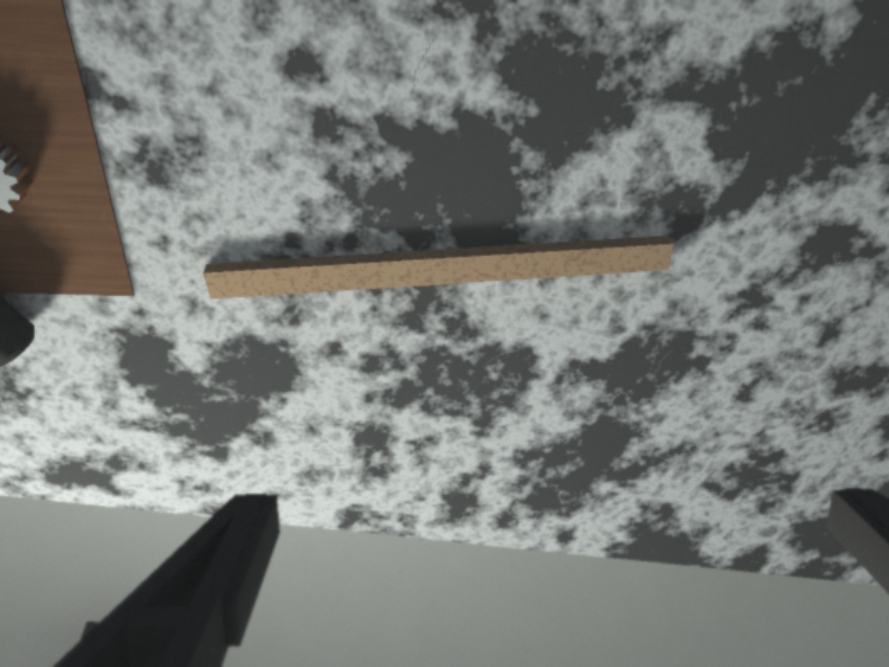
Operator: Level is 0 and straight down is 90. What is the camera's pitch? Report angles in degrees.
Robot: 52 degrees
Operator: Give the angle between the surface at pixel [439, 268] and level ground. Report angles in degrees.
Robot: 0 degrees
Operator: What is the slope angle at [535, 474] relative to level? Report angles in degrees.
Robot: 0 degrees
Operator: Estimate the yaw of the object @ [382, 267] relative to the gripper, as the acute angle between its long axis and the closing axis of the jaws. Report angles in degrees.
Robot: 3 degrees
